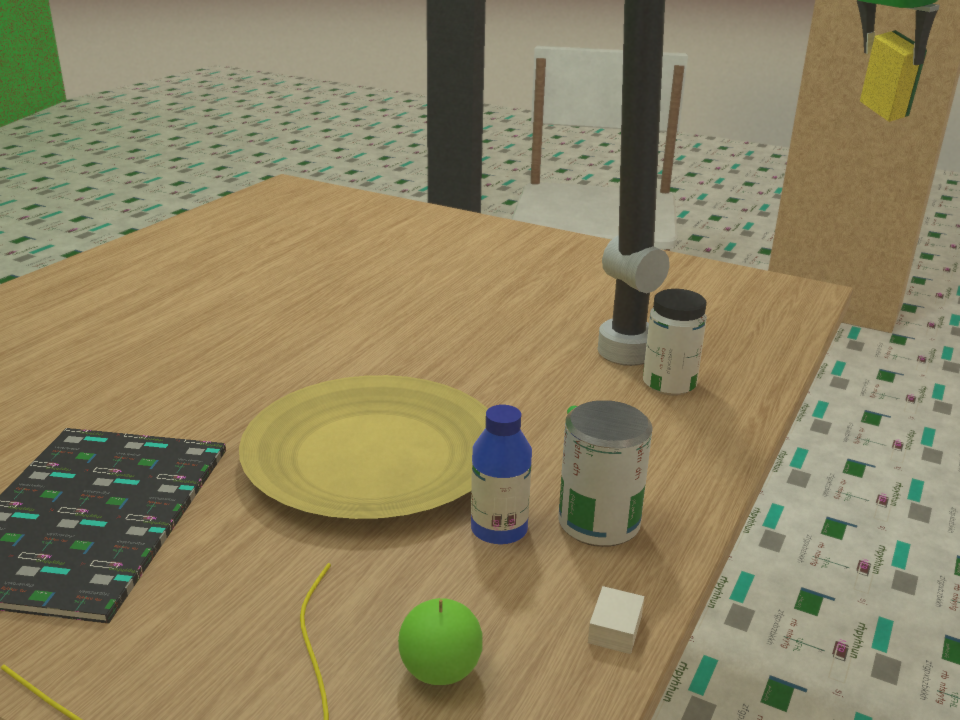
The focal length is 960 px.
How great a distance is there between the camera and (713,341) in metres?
1.20

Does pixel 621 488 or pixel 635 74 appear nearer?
pixel 621 488

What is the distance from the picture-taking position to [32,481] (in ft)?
2.92

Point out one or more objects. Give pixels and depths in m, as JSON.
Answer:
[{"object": "sponge", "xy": [891, 76], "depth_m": 1.215}, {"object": "bottle", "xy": [501, 478], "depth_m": 0.804}]

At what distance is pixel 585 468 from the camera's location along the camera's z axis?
802 mm

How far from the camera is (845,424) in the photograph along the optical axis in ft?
8.33

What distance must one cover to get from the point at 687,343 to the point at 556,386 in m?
0.15

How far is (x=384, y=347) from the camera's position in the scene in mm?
1165

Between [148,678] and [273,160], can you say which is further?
[273,160]

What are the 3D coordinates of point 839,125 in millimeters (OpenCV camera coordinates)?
(1075, -701, 2857)

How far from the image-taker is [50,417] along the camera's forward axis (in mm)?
1007

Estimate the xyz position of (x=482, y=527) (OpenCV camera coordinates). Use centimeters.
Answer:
(0.2, 14.6, 83.5)

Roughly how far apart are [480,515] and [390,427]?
200 mm

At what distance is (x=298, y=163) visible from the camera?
14.918 feet

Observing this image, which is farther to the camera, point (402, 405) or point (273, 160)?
point (273, 160)

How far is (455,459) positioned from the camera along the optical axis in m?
0.94

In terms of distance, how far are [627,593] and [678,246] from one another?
3060mm

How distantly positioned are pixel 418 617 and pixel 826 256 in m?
2.67
